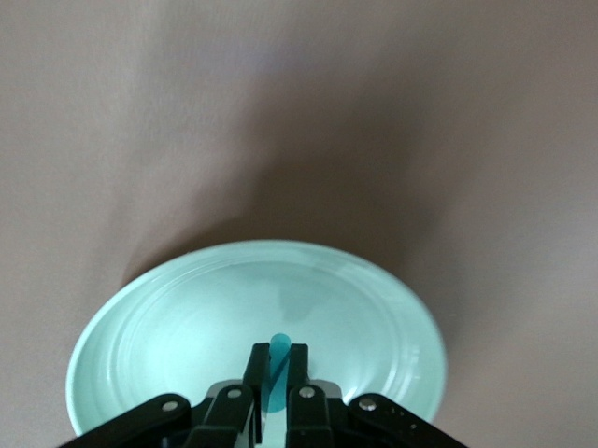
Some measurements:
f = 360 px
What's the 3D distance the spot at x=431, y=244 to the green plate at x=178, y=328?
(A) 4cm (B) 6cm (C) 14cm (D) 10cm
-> (C) 14cm
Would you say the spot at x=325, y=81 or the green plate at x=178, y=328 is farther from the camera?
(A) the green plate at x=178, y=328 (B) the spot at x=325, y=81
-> (A) the green plate at x=178, y=328
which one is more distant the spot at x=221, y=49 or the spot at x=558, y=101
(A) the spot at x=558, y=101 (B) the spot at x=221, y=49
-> (A) the spot at x=558, y=101
